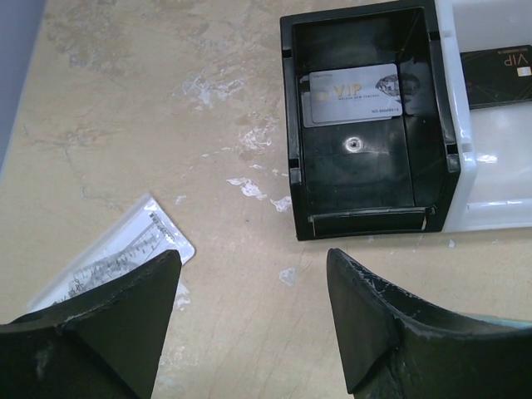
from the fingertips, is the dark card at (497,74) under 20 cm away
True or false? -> False.
